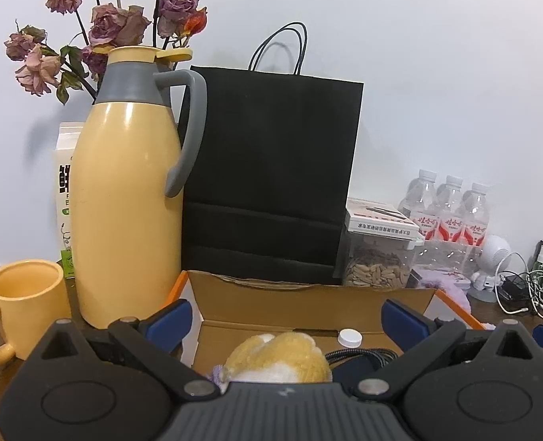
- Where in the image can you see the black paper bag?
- (269, 169)
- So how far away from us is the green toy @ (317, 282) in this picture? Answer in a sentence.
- I can't tell, because I don't see any green toy.
